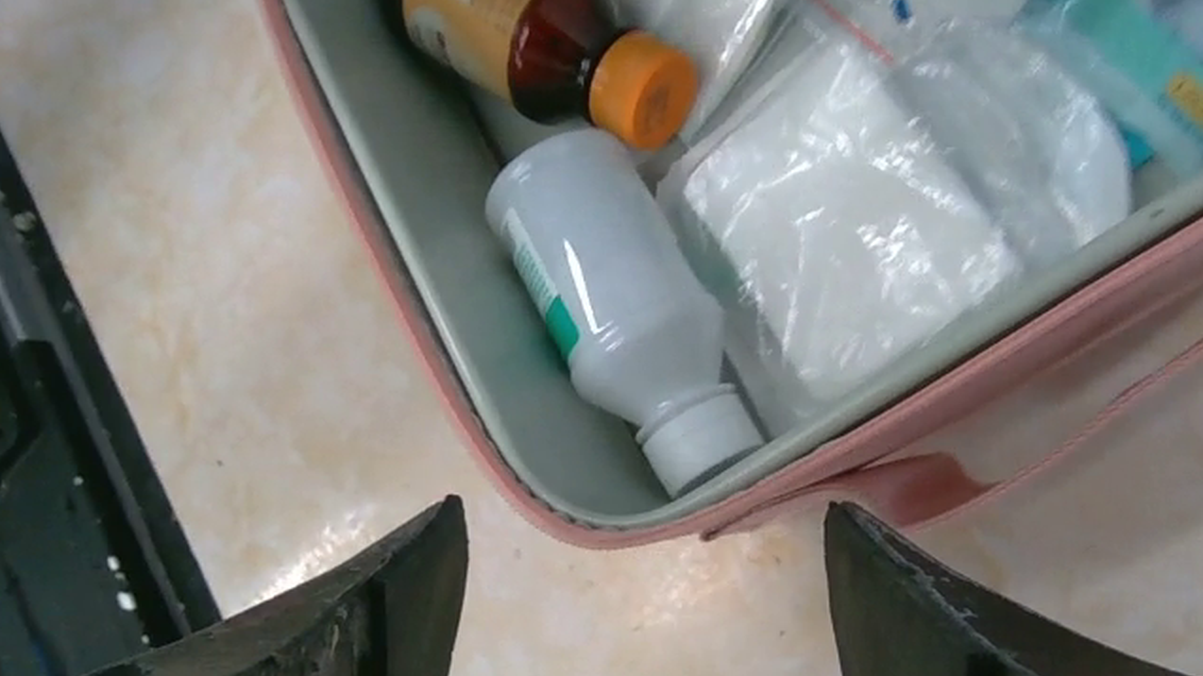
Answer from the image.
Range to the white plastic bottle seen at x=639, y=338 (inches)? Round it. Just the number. 8
